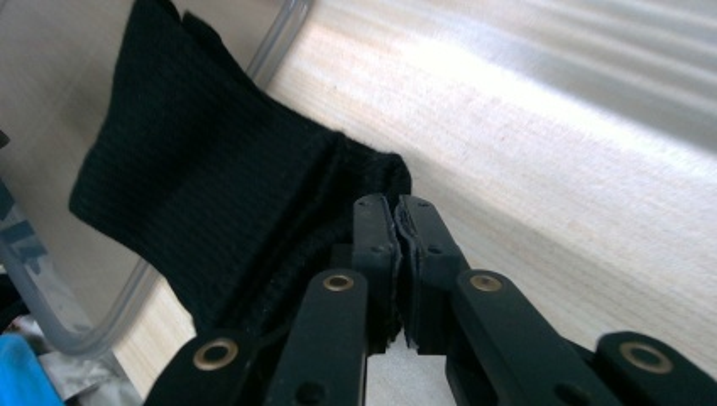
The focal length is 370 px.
For this image, is the spot at (24, 259) less than 49 cm away from the camera?
Yes
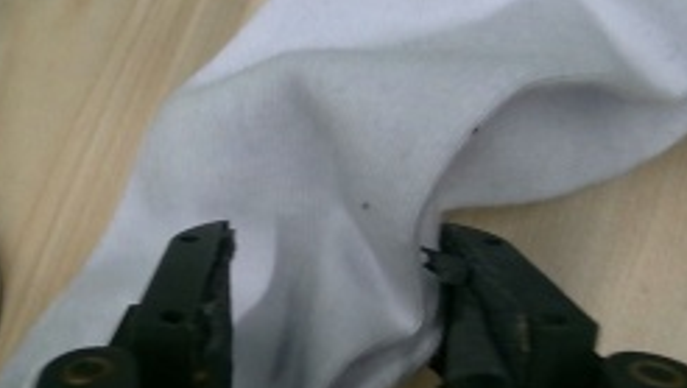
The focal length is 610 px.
For this image, is the spot at (414, 34) less than 20 cm away from the camera?
Yes
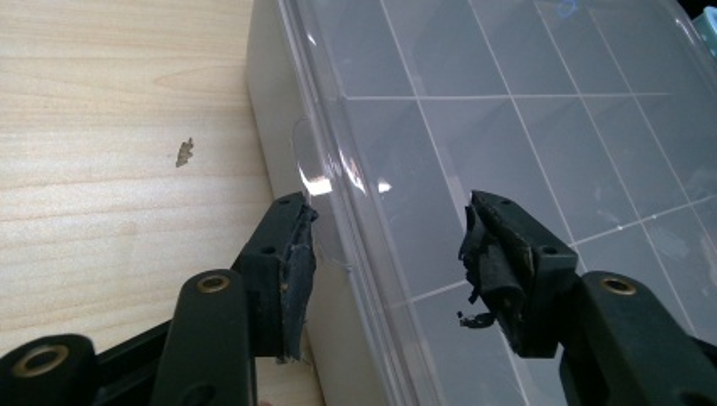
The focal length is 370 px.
For this image, is the spot at (103, 78) less than 10 cm away from the camera?
No
